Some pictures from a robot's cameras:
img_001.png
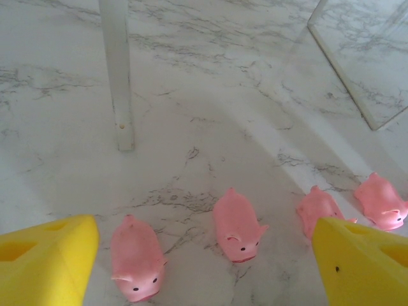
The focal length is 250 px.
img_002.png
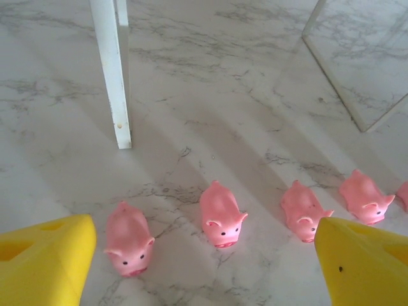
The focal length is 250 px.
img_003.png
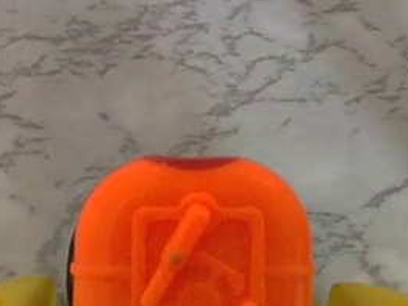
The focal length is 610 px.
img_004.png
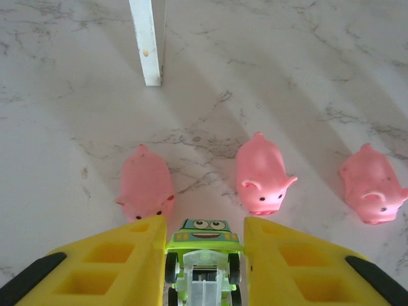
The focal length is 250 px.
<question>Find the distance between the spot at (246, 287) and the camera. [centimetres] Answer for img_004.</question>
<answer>approximately 14.4cm</answer>
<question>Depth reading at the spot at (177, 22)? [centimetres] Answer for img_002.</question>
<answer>approximately 36.6cm</answer>
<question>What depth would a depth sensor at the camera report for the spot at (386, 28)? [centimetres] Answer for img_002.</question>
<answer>approximately 48.1cm</answer>
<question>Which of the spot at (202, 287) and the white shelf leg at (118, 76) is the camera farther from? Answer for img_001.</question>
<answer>the spot at (202, 287)</answer>
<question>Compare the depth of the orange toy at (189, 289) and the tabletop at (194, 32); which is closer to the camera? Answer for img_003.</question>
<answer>the orange toy</answer>
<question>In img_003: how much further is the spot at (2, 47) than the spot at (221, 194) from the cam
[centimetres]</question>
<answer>approximately 2.8cm</answer>
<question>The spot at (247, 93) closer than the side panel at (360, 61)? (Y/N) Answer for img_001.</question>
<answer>Y</answer>
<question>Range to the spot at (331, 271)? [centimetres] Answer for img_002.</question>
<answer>approximately 8.4cm</answer>
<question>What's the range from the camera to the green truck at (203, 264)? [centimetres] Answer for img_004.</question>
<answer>approximately 8.8cm</answer>
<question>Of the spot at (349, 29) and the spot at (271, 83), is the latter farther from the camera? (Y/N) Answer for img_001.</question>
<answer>N</answer>
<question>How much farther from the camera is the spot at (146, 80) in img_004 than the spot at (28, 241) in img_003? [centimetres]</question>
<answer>8.8cm</answer>
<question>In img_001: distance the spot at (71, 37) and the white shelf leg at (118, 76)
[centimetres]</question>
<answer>approximately 16.9cm</answer>
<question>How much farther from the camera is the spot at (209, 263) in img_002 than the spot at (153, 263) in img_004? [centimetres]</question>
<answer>11.5cm</answer>
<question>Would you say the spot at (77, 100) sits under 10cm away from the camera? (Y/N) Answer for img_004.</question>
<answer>N</answer>
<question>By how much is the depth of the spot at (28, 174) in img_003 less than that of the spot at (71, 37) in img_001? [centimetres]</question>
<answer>16.1cm</answer>
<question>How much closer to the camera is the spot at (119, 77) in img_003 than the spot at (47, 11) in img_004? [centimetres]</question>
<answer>12.0cm</answer>
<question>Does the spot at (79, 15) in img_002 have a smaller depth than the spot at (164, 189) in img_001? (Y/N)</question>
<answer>N</answer>
